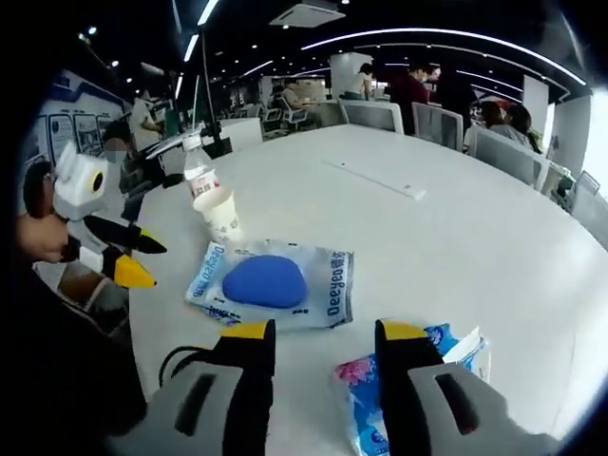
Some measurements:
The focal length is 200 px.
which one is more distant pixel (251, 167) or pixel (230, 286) pixel (251, 167)
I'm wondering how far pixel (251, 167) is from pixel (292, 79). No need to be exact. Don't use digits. two hundred thirteen inches
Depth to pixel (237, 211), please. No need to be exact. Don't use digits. sixteen inches
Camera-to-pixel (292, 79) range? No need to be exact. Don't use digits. one hundred sixty-eight inches
